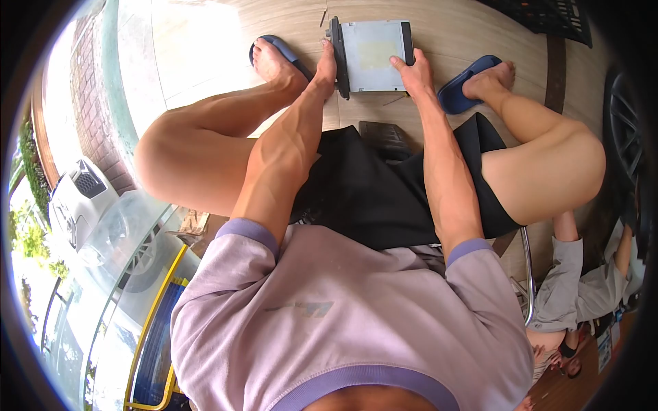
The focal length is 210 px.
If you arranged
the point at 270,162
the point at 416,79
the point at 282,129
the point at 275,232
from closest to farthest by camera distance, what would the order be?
the point at 275,232
the point at 270,162
the point at 282,129
the point at 416,79

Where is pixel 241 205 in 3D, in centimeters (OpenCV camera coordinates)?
(-9.9, -0.6, 22.0)

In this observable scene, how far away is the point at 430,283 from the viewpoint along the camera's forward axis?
9.39 inches

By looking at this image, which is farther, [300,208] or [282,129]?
[300,208]

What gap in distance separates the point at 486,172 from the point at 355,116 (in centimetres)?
41.7

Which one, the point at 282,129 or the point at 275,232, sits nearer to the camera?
the point at 275,232

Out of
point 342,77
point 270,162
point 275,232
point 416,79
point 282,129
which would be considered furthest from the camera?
point 342,77

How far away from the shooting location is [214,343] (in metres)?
0.13

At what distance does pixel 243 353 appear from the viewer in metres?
0.14

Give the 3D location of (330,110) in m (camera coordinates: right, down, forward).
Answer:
(0.001, -0.298, 0.576)

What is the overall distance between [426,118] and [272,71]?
38.8cm

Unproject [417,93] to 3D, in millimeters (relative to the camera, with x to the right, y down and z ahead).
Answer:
(164, -221, 324)

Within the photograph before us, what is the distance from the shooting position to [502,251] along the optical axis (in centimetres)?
88.5

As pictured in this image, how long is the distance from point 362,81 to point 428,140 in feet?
0.71

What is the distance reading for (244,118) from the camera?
320 mm

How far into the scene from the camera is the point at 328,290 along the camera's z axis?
21.4 centimetres

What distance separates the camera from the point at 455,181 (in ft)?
0.93

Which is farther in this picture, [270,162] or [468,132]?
[468,132]

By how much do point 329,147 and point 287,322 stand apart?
0.29 meters

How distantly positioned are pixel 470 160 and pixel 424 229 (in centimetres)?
15.1

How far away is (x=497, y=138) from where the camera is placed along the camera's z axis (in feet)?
1.09

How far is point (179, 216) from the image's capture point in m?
0.96

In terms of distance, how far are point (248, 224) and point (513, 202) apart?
0.36 m
